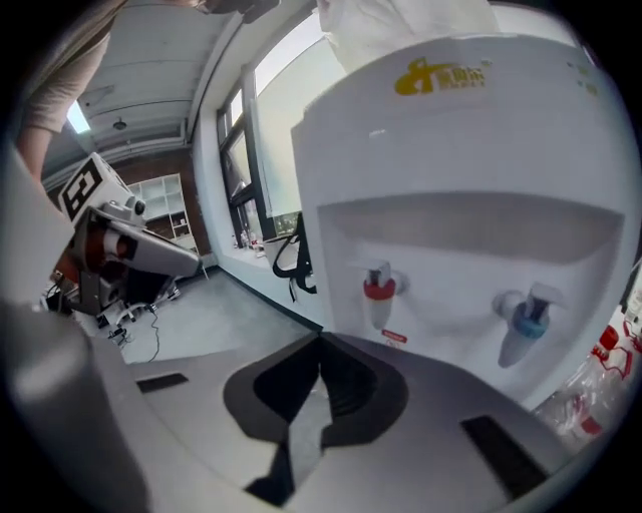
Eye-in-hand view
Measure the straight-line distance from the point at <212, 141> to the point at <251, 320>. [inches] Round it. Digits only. 95
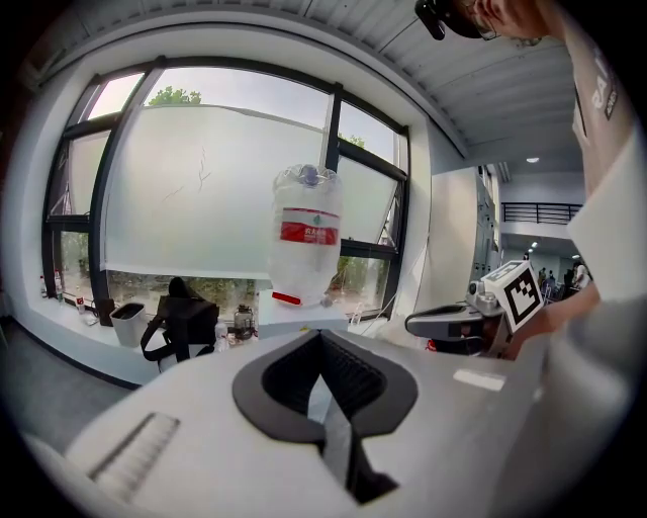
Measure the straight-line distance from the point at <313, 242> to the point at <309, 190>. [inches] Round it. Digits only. 6
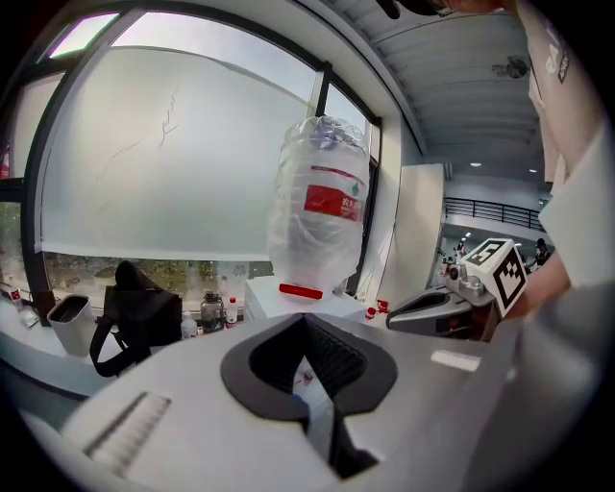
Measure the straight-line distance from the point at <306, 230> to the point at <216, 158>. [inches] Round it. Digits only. 29
